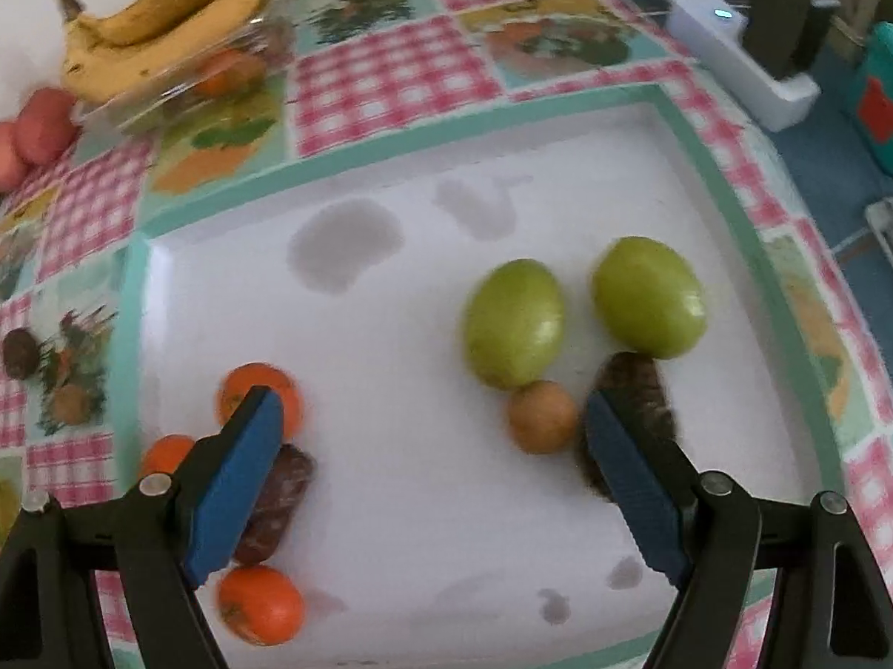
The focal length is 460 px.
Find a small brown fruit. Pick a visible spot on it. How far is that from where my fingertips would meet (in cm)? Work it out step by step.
Where the fingertips would meet: pixel (435, 396), depth ≈ 12.9 cm
Small brown fruit: pixel (541, 415), depth ≈ 14.9 cm
Ahead = object depth − fingertip depth = 14.9 − 12.9 = 2.0 cm
Right of the fingertips ≈ 3.7 cm
Down from the fingertips ≈ 1.4 cm
Distance = √(ahead² + right² + down²) = √(2.0² + 3.7² + 1.4²) = 4.4 cm
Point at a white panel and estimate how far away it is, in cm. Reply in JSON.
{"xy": [404, 177], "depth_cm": 22.7}
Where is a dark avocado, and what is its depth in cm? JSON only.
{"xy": [637, 384], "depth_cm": 14.6}
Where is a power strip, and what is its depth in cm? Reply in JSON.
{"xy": [741, 58], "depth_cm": 21.2}
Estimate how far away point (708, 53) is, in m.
0.236
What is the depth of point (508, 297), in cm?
15.8
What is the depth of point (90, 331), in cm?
23.1
